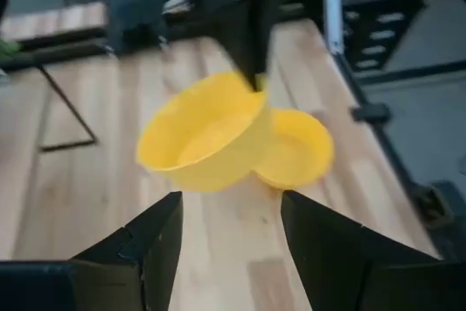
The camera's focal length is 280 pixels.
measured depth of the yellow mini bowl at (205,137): 27.8cm
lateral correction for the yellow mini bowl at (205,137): left
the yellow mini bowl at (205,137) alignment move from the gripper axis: left: 1.4cm, then down: 2.2cm
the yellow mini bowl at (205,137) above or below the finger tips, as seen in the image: above
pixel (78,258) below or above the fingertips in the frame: below
